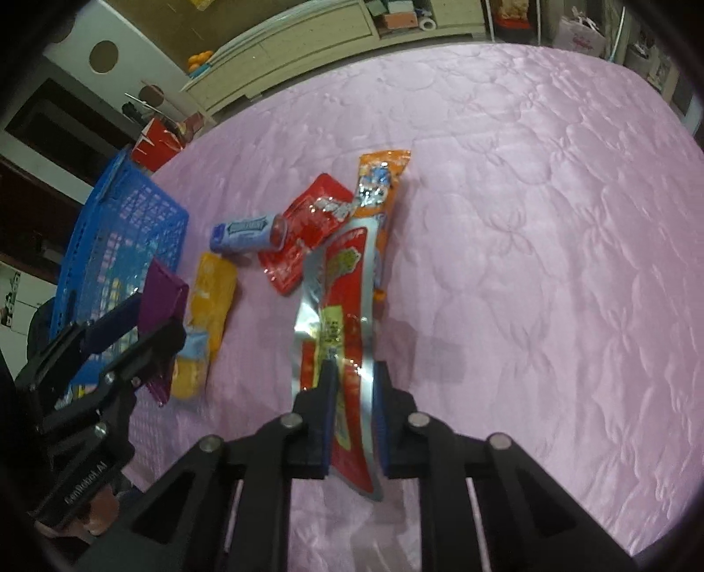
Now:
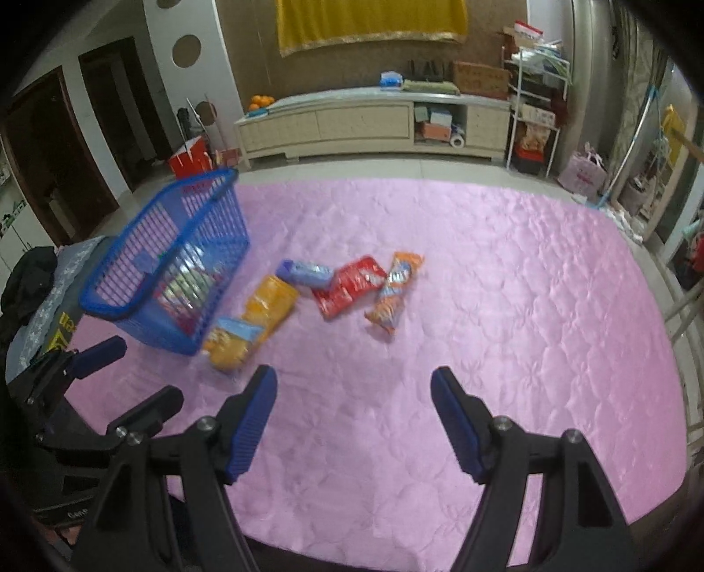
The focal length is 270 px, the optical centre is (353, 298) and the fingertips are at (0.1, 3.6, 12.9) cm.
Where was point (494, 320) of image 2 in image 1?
[553, 237]
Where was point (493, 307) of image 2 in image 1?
[547, 213]
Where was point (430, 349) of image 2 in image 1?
[455, 315]
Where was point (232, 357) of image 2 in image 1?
[186, 385]
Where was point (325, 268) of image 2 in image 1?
[262, 219]
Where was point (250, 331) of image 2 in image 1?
[194, 345]
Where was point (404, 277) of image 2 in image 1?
[380, 194]
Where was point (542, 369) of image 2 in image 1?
[634, 319]
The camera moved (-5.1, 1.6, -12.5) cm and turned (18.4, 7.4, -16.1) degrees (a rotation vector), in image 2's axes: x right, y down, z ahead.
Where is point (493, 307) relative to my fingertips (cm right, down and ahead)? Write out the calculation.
In image 1: (547, 213)
Lens distortion: too large to triangulate
Depth by eye ≈ 28.2 cm
Right of the camera ≈ 16.2 cm
Down from the camera ≈ 1.1 cm
Offset = (right, down, depth) - fingertips = (16.2, 1.1, 28.2) - (0.1, 3.6, 12.9) = (16.1, -2.5, 15.3) cm
If I closed now, would that point be between the fingertips? no
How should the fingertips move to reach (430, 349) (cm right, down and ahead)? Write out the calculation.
In image 1: (455, 315)
Lens distortion: small
With the camera's turn undone = (455, 315) rotated by (-18.4, -7.4, 16.1) degrees = (403, 429)
Shift in y = 429 - 349 = 80 px
Pixels from centre = 429 - 298 = 131 px
Depth = (focal length * move down - pixels from centre * move ahead) / shift = (270 * 1.6 - 131 * (-12.5)) / 80 = (432 - (-1637.5)) / 80 = 2069.5 / 80 = 25.9 cm
Right of the camera ≈ 7.7 cm
Down from the camera ≈ 5.2 cm
Offset = (right, down, depth) - fingertips = (7.7, 5.2, 25.9) - (0.1, 3.6, 12.9) = (7.6, 1.6, 13.0) cm
If I closed now, would that point be between the fingertips? no
